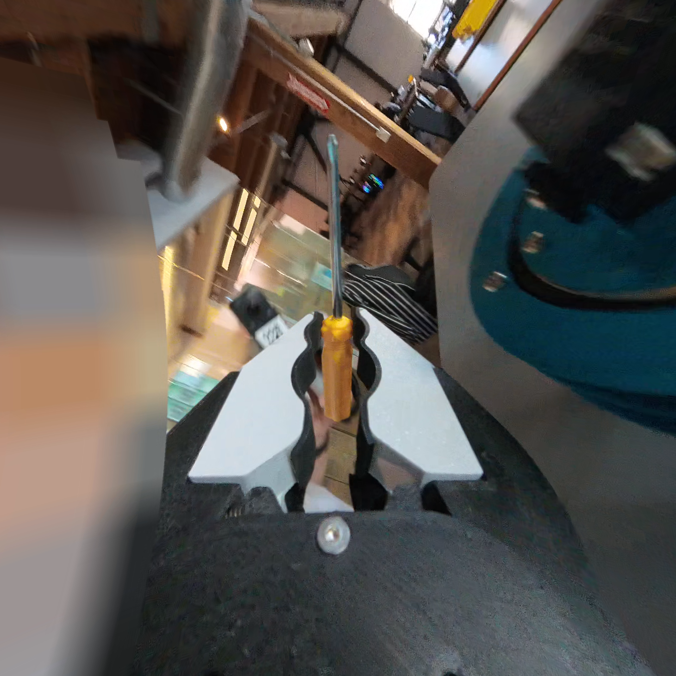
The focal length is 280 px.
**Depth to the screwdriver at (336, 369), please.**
approx. 0.146 m

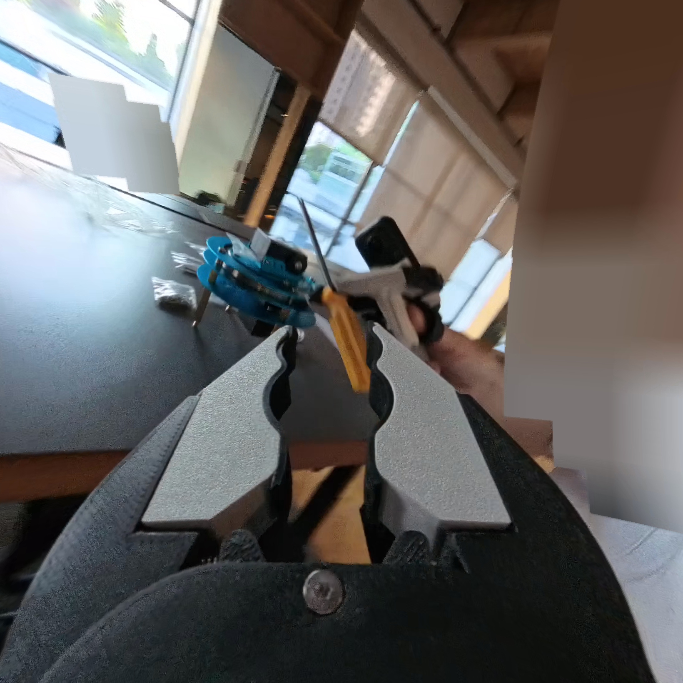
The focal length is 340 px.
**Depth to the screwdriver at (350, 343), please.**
approx. 0.210 m

